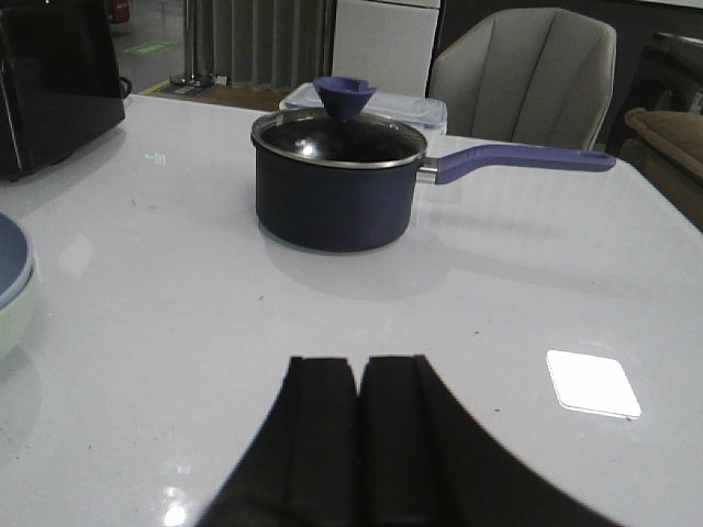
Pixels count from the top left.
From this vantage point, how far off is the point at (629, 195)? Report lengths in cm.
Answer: 74.0 cm
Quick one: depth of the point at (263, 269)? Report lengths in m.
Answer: 0.480 m
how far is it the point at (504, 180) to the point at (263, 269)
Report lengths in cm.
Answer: 40.7 cm
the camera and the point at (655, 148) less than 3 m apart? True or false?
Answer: true
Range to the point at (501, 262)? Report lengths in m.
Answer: 0.537 m
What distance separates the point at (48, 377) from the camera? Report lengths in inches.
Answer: 13.5 in
